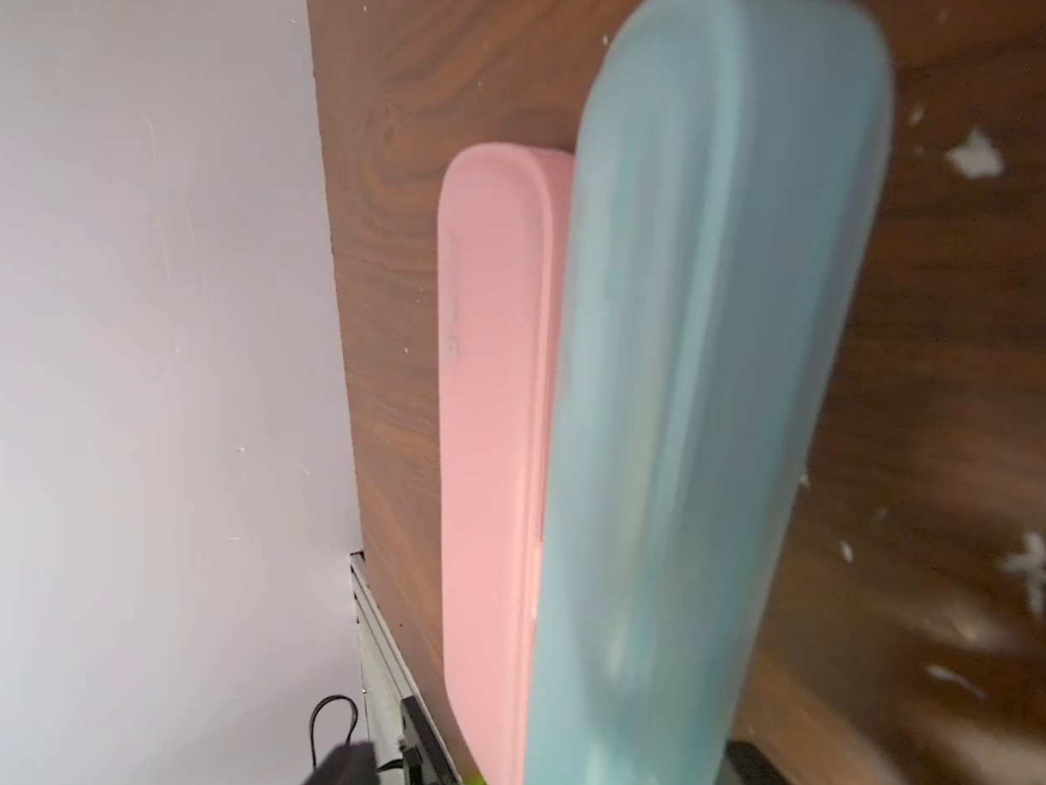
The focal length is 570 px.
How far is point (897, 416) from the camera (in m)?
0.085
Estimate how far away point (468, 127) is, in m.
0.197
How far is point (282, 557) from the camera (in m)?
0.574
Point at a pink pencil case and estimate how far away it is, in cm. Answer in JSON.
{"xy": [505, 188], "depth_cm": 14.5}
